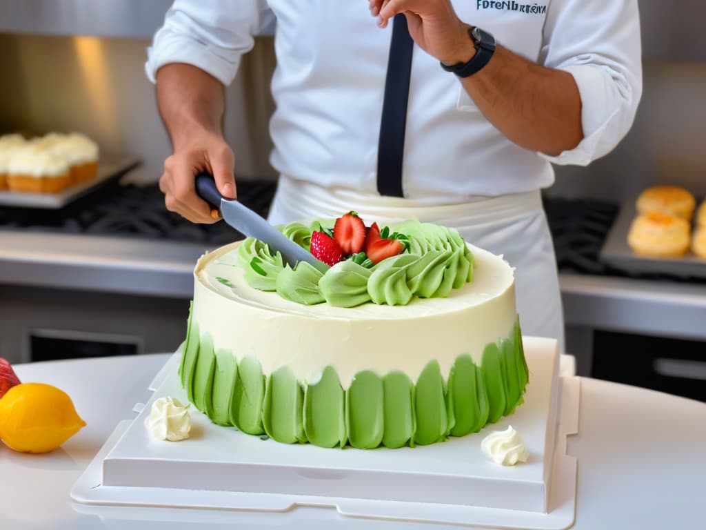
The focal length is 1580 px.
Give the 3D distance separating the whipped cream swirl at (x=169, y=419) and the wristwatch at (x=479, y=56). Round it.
about 0.5 m

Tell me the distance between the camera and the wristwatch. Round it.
about 1.5 m

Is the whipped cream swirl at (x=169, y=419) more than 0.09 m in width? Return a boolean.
false

